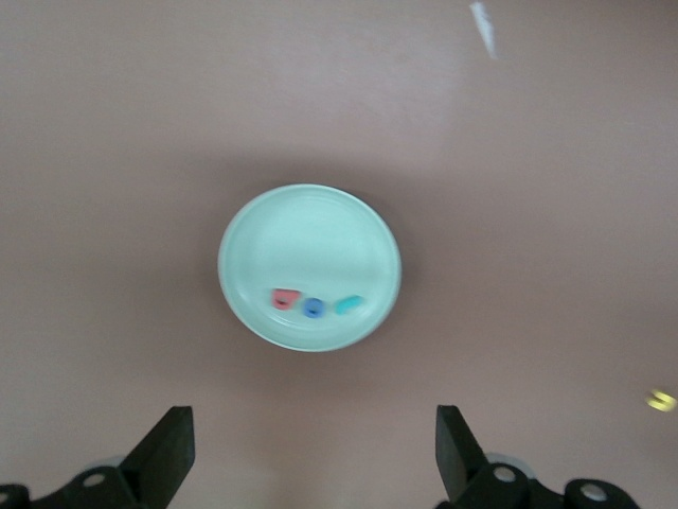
Prompt: What vertical correction in the tool frame aligns the tool tip with the mint-green plate at (307, 239)? A rough figure will do. Write numbers in words.
Response: six centimetres up

Prompt: How far ahead of the fingertips, along the approach axis, is the mint-green plate at (307, 239)? A rough figure will do. Write numbers in words.
Response: thirty-one centimetres

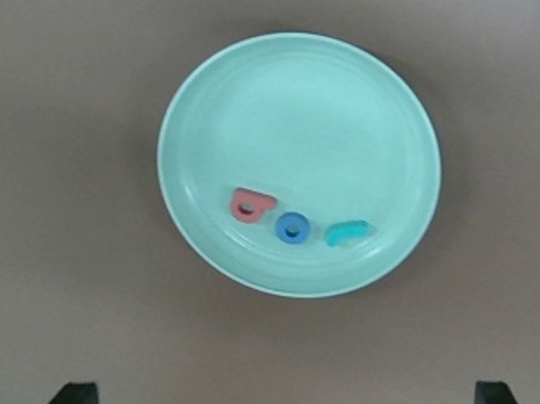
Prompt: What vertical correction in the tool frame aligns the tool tip with the mint-green plate at (300, 120)? A rough figure will do. Write numbers in words.
Response: six centimetres up

Prompt: How far ahead of the fingertips, along the approach axis, is the mint-green plate at (300, 120)? A rough figure will do. Write numbers in words.
Response: twenty-nine centimetres

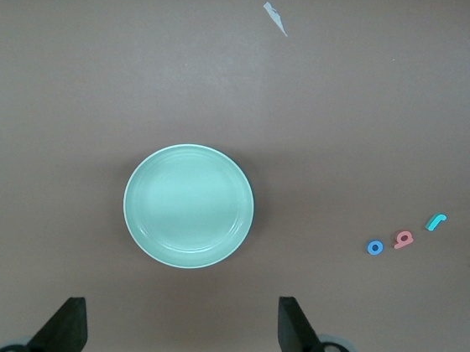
Prompt: How far ahead of the fingertips, along the approach axis, is the mint-green plate at (189, 199)? A rough figure will do. Write numbers in words.
Response: thirty-five centimetres

